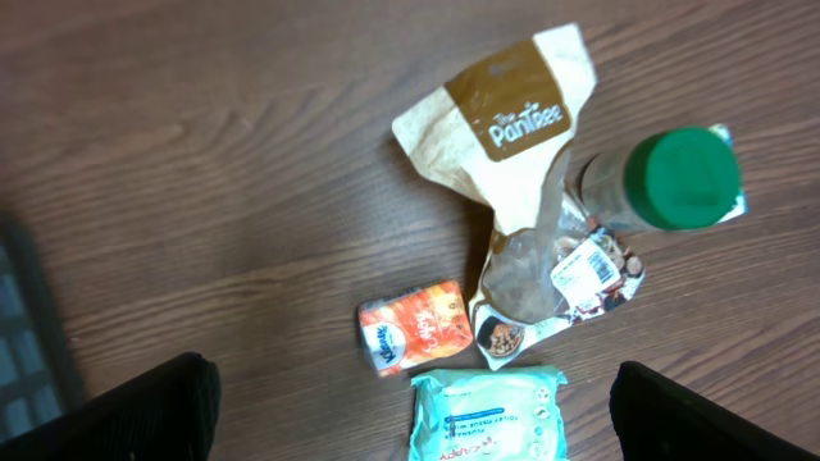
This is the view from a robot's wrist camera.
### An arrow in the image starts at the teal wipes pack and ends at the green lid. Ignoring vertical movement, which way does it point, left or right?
right

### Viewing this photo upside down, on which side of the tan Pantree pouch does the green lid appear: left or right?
left

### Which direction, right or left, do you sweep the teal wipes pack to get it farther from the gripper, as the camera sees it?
right

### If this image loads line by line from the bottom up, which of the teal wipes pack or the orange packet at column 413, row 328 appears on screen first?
the teal wipes pack

